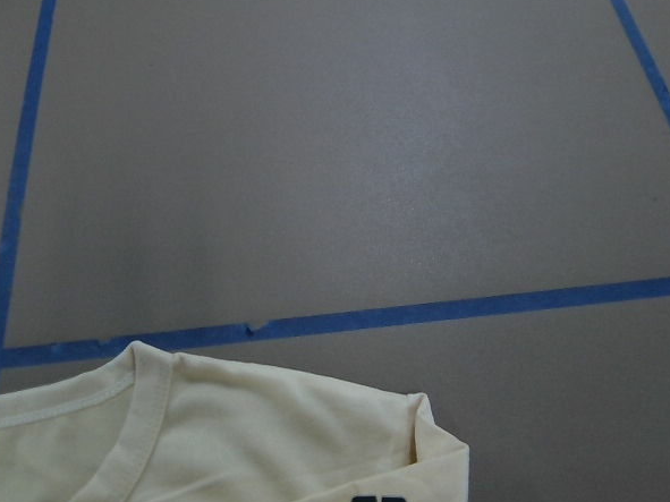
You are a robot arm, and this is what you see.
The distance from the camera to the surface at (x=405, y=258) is 28.2 cm.
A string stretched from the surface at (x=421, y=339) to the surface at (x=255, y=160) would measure 14.0 cm.
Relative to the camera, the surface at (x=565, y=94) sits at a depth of 33.1 cm.
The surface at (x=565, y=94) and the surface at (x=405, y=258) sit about 15.7 cm from each other.
